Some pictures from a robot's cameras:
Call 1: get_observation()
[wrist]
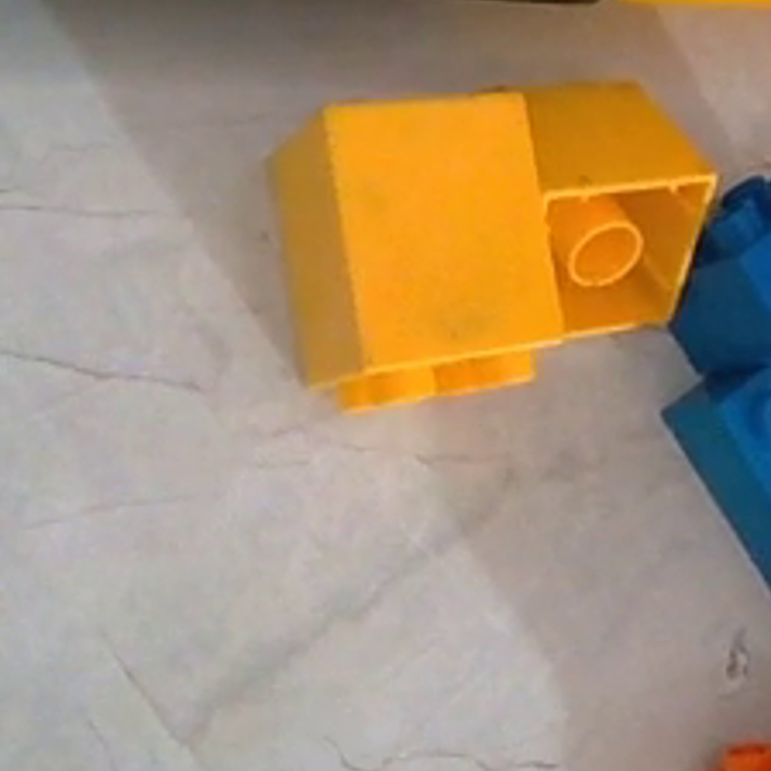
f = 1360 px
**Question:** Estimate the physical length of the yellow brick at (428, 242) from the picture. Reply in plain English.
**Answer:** Around 6.8 cm, longest side.

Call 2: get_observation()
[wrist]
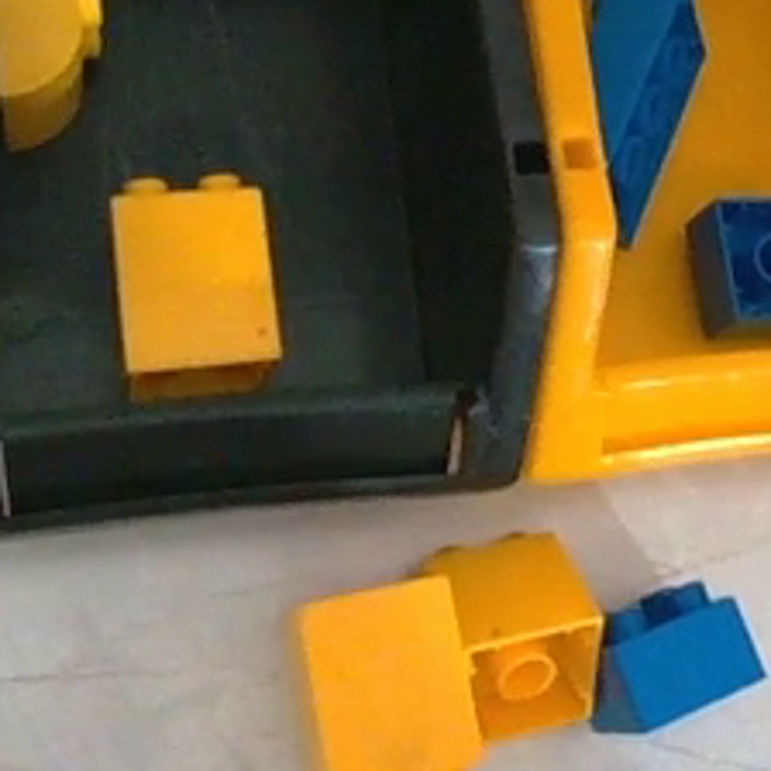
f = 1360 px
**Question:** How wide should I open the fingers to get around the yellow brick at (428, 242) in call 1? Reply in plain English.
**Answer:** Looks like 4.3 cm.

